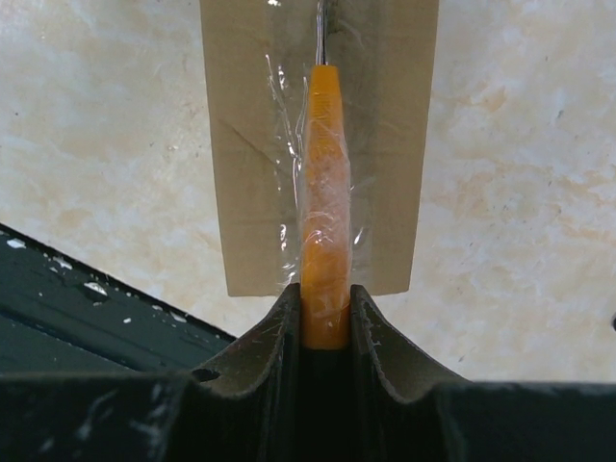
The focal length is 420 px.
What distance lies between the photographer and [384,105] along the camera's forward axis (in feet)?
0.589

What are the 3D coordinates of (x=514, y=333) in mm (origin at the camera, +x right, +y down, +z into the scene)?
(201, 100, 387)

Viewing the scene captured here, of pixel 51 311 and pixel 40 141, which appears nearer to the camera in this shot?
pixel 40 141

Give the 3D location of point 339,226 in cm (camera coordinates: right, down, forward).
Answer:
(1.0, -0.1, 13.6)

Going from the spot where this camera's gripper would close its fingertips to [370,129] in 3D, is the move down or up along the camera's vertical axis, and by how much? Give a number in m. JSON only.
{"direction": "up", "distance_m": 0.066}

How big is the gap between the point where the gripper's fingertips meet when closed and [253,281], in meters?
0.069

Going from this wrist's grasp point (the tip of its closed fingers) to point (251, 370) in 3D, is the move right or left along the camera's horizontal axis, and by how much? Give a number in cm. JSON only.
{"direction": "left", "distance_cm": 1.8}

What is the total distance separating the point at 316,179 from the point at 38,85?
0.773 feet

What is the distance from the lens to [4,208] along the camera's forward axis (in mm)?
307

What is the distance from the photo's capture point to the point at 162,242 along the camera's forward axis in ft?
1.067

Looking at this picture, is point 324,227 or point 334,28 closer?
point 324,227

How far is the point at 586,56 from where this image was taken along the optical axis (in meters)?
0.294

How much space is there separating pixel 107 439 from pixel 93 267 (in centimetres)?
33.2

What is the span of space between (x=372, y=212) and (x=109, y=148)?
0.657 feet

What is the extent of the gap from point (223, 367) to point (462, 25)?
0.953 ft

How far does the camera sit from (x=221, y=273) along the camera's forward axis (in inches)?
13.35

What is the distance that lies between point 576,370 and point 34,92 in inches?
20.97

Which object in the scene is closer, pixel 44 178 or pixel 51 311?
pixel 44 178

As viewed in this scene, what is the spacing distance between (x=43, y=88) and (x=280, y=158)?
192 mm

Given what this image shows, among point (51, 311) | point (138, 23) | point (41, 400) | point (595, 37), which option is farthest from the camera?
point (51, 311)

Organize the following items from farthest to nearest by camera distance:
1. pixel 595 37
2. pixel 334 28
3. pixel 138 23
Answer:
1. pixel 595 37
2. pixel 138 23
3. pixel 334 28

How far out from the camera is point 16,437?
3.2 centimetres

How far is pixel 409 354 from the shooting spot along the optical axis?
84 mm

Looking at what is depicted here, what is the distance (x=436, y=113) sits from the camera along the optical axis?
0.302 metres

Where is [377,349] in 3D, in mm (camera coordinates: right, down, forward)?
(15, 25, 86)

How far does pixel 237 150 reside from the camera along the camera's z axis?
0.185 meters

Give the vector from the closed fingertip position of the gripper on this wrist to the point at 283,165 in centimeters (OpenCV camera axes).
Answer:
(-1.8, -5.1, 4.0)
